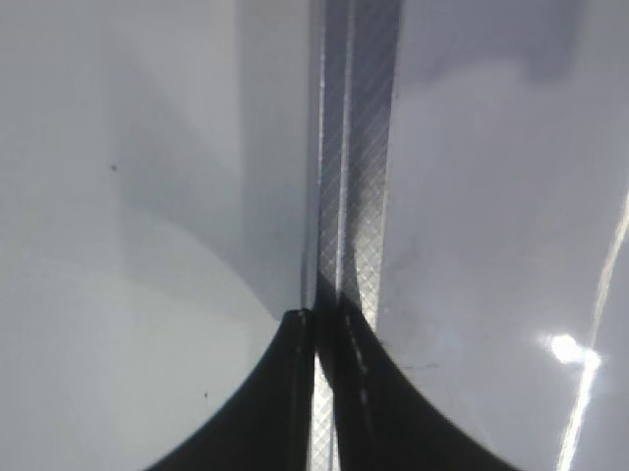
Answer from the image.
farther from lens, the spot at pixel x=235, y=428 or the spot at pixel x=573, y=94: spot at pixel x=573, y=94
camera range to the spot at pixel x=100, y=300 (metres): 0.119
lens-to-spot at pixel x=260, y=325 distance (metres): 0.126
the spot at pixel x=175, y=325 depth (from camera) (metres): 0.123
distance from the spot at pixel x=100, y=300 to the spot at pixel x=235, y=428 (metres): 0.064
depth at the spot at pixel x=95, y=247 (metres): 0.113
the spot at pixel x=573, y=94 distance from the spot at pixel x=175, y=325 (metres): 0.114
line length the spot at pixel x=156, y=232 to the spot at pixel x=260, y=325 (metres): 0.036
